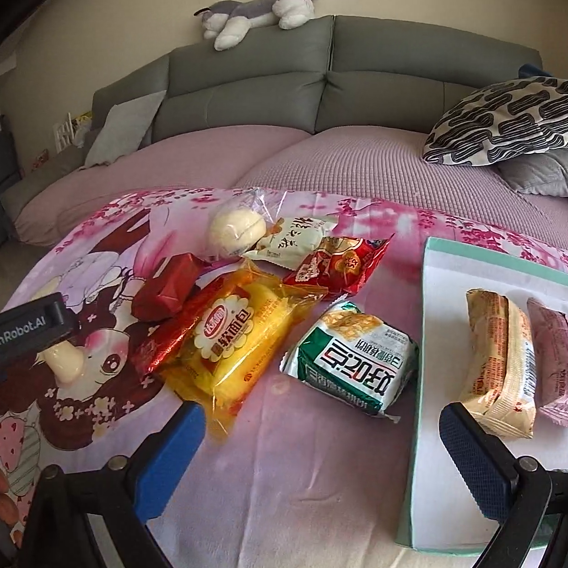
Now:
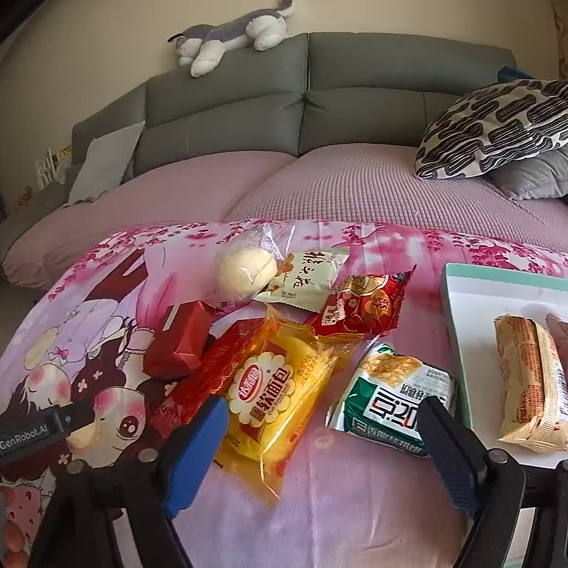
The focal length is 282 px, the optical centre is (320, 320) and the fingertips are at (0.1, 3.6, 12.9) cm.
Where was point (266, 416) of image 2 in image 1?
[223, 352]
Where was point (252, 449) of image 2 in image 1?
[208, 382]
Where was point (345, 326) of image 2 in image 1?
[318, 283]
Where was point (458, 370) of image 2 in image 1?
[420, 334]
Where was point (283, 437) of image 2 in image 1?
[237, 374]
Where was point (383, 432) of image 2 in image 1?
[332, 382]
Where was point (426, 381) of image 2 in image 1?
[384, 339]
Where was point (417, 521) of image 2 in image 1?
[358, 481]
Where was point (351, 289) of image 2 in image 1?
[326, 249]
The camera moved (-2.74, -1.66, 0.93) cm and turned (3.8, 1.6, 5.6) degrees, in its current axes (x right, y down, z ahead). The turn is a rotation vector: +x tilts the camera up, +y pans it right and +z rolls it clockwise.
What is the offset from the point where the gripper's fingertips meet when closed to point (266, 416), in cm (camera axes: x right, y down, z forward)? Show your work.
Match in image 1: (223, 352)
Lens distortion: small
Corrected for the turn = (223, 352) rotated by (-3.8, -1.6, -5.6) degrees = (218, 381)
Parallax in x = 218 − 266 = -48 px
Pixels from centre = 218 − 320 = -102 px
Depth = (focal length × move right − pixels from centre × move ahead) ÷ parallax = (282 × (-2.74) − (-102) × 0.93) ÷ (-48) = (-772.68 − (-94.86)) ÷ (-48) = -677.82 ÷ (-48) = 14.1 cm
Right of the camera ≈ -2.9 cm
Down from the camera ≈ 5.1 cm
Offset = (right, down, depth) − fingertips = (-2.9, 5.1, 14.1) − (0.1, 3.6, 12.9) = (-3.0, 1.5, 1.2) cm
Between the fingers? maybe
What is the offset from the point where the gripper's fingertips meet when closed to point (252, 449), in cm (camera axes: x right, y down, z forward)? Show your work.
Match in image 1: (208, 382)
Lens distortion: large, but it mostly cancels out here
Corrected for the turn = (208, 382) rotated by (-3.8, -1.6, -5.6) degrees = (204, 414)
Parallax in x = 204 − 252 = -48 px
Pixels from centre = 204 − 320 = -116 px
Depth = (focal length × move right − pixels from centre × move ahead) ÷ parallax = (282 × (-2.74) − (-116) × 0.93) ÷ (-48) = (-772.68 − (-107.88)) ÷ (-48) = -664.8 ÷ (-48) = 13.8 cm
Right of the camera ≈ -3.7 cm
Down from the camera ≈ 6.9 cm
Offset = (right, down, depth) − fingertips = (-3.7, 6.9, 13.8) − (0.1, 3.6, 12.9) = (-3.8, 3.3, 0.9) cm
Between the fingers? no
